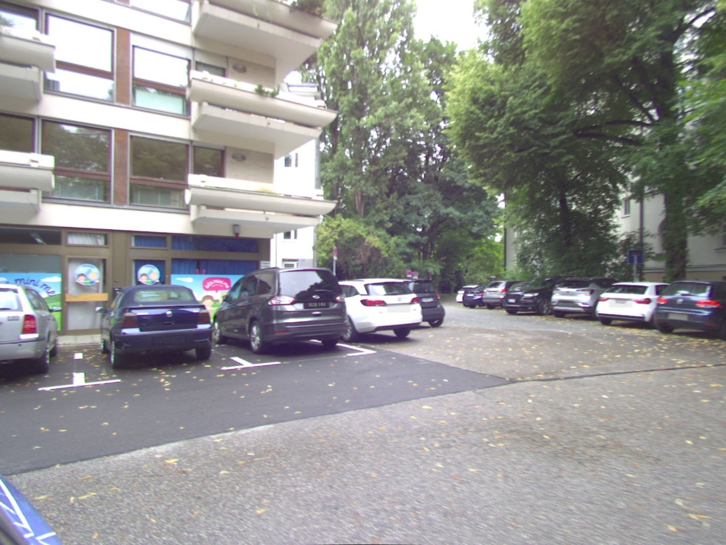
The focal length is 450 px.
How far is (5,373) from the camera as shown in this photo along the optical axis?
6.98 m

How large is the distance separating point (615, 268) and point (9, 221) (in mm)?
22166

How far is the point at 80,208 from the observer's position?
12072 millimetres

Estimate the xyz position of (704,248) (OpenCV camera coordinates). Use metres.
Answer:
(18.09, -1.25, 23.78)

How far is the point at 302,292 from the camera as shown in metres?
8.71

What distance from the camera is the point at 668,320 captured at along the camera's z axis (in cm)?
1183

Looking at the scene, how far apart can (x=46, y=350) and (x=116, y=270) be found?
18.8ft

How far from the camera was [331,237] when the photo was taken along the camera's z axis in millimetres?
34172

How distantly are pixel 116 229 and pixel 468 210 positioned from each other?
33.9 meters

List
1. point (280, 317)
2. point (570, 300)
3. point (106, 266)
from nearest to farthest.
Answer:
1. point (280, 317)
2. point (106, 266)
3. point (570, 300)

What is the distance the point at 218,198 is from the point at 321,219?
336 cm

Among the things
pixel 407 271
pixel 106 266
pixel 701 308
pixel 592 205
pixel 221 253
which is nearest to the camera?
pixel 701 308

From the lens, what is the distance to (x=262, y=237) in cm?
1471

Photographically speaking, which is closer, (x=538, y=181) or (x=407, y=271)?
(x=538, y=181)

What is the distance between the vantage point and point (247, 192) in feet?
41.5

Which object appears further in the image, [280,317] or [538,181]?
[538,181]

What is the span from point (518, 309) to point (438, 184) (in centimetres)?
3328

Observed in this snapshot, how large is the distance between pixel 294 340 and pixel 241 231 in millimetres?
6619

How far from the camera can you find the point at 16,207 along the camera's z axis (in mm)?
10956

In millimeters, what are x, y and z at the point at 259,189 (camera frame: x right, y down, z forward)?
(-3029, -2369, 13320)

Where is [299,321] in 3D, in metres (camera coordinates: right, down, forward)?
(-1.20, 0.90, 8.62)

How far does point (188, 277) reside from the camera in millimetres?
13587

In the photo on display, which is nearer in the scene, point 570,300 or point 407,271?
point 570,300
